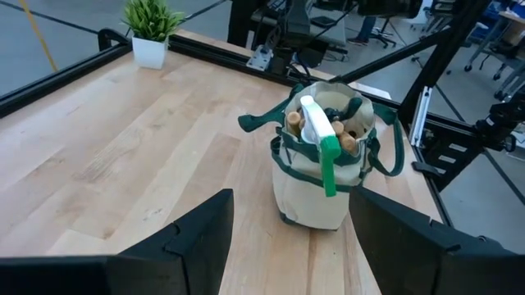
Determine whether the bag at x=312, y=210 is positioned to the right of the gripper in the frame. yes
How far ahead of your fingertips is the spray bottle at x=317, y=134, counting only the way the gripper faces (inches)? 5.1 in.
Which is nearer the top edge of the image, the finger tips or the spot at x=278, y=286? The finger tips are nearer the top of the image than the spot at x=278, y=286.
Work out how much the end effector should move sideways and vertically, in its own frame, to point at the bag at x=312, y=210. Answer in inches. Move 1.9 in right and 4.9 in down.
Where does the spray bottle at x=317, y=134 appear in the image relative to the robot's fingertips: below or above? In the image, the spray bottle at x=317, y=134 is above the robot's fingertips.
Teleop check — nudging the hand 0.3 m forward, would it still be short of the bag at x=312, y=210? no
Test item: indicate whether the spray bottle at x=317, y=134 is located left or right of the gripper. Hmm, right.
